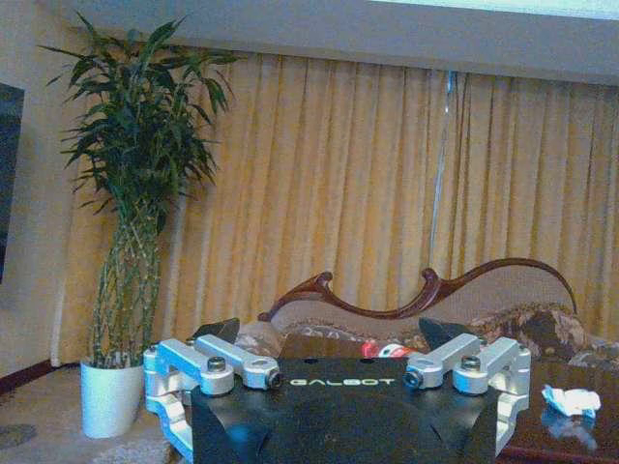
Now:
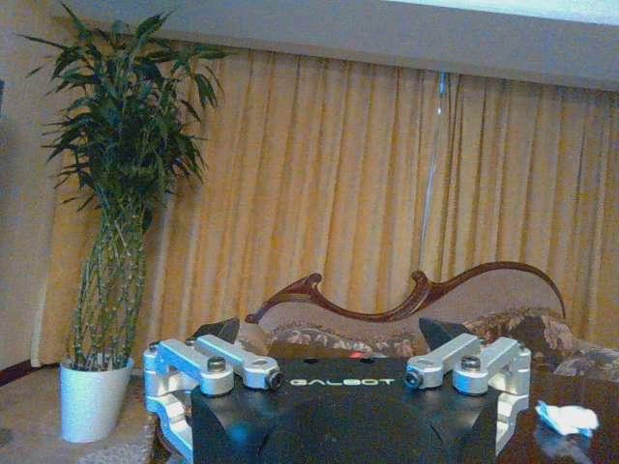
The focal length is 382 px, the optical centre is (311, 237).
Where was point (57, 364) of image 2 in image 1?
[76, 363]
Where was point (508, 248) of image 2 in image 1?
[518, 245]
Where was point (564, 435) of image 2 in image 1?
[569, 416]
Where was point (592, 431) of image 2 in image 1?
[595, 412]
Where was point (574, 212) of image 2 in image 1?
[585, 208]
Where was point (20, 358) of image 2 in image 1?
[40, 358]
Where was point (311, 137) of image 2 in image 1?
[320, 138]
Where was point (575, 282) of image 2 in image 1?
[587, 278]
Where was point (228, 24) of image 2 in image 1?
[237, 29]
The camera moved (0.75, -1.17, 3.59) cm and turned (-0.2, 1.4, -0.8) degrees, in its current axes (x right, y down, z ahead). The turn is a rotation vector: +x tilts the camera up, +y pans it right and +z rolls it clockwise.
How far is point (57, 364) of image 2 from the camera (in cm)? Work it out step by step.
Same point in image 1: (76, 363)
Lens distortion: small
Without the rotation = (76, 363) rotated by (0.2, -1.4, 0.8) degrees = (61, 360)
Disparity in x = 61 − 57 = 4 px, too small to triangulate
Estimated depth ≈ 245.1 cm
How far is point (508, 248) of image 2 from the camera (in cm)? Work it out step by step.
Same point in image 1: (518, 245)
Lens distortion: small
Without the rotation = (518, 245) rotated by (0.2, -1.4, 0.8) degrees = (506, 246)
Disparity in x = 506 − 508 = -2 px, too small to triangulate
Estimated depth ≈ 258.1 cm
